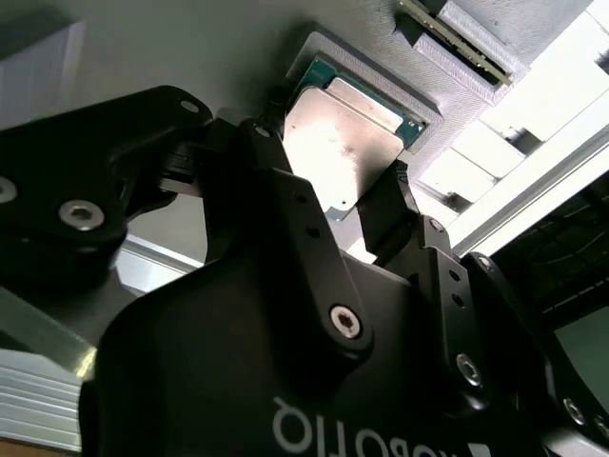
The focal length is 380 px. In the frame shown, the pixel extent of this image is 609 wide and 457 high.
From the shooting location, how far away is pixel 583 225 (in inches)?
48.25

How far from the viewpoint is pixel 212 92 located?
14.8cm

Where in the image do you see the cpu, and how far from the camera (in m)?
(342, 143), 0.148 m

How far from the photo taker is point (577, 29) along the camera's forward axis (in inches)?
5.36

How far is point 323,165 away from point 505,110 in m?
0.08

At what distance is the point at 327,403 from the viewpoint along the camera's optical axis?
0.06m

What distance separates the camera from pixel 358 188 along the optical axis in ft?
0.53

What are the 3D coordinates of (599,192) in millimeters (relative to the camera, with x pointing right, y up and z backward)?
(860, 100, -1081)

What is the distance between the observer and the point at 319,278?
75mm

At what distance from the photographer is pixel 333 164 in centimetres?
15.4

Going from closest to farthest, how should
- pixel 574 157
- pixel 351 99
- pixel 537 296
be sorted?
pixel 351 99
pixel 574 157
pixel 537 296

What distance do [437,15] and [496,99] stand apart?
0.108ft

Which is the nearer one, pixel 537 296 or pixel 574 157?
pixel 574 157

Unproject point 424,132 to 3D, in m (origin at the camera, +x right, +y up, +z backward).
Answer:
(0.046, 0.036, -0.142)

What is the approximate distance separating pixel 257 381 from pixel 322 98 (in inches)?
4.08

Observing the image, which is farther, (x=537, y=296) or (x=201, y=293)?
(x=537, y=296)

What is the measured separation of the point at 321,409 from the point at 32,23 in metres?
0.15

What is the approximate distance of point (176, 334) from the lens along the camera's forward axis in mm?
60
